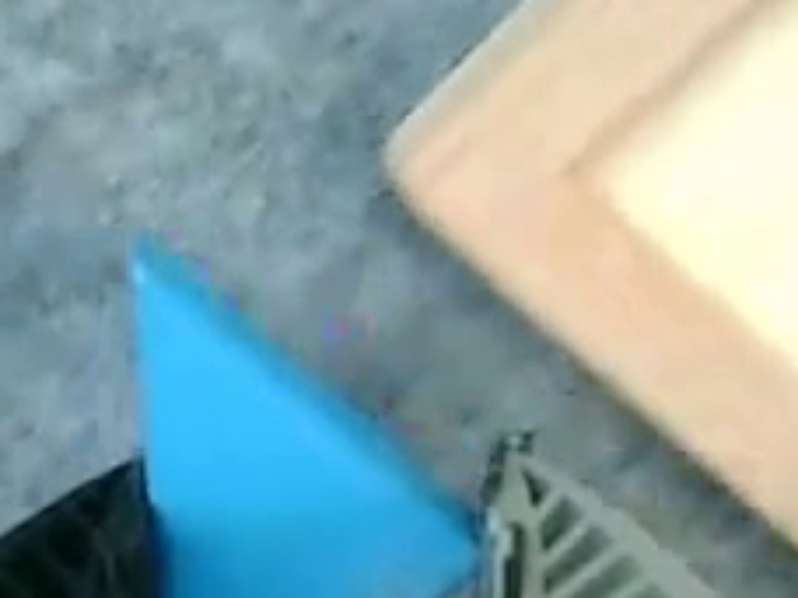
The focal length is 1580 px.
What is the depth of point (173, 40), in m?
0.122
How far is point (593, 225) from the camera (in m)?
0.119
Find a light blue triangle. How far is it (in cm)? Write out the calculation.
Location: (316, 547)
Opposite edges: (163, 539), (467, 518)
Apparent span = sqrt((467 - 163)**2 + (539 - 518)**2) = 305 px
Actual span ~ 2.4 cm
Depth = focal length * actual span / apparent span = 1580 * 2.4 / 305 = 12.4 cm
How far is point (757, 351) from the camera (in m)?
0.127
